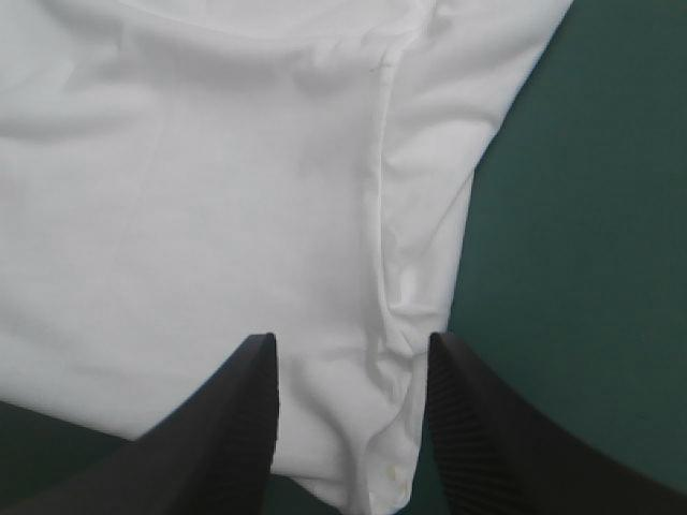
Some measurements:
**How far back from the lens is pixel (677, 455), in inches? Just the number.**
8

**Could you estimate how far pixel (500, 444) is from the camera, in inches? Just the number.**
3

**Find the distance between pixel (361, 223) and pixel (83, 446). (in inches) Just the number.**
7

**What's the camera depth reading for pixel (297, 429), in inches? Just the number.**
9

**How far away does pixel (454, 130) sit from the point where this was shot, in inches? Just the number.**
10

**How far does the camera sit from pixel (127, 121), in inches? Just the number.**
11

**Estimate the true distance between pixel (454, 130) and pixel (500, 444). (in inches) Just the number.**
8

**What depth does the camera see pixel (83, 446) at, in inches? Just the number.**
10

